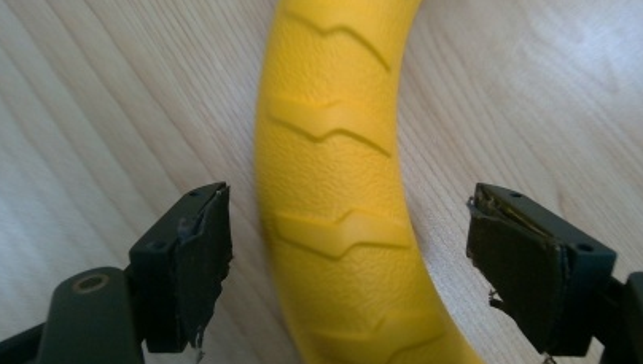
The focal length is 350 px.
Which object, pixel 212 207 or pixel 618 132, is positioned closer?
pixel 212 207

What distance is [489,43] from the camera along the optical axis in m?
0.138

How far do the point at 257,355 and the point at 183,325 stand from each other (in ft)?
0.180

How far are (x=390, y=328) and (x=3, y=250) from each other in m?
0.119

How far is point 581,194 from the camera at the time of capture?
135 millimetres

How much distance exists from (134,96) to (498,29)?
0.141 meters

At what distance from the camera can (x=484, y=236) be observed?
0.286ft

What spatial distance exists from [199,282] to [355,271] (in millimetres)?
36

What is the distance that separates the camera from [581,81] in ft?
0.464

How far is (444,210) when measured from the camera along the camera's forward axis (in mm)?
127

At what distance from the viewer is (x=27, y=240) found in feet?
0.353

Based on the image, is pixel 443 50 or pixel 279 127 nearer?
pixel 279 127

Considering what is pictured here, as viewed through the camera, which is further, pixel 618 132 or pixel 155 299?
pixel 618 132

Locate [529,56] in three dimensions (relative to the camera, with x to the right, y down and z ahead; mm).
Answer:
(84, -51, 140)

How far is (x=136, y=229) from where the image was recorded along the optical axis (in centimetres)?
11.2

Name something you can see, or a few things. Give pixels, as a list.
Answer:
- yellow ring (338, 191)

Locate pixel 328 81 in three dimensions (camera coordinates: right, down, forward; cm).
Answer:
(0.2, -2.6, 8.9)

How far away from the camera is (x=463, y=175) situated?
0.129 meters
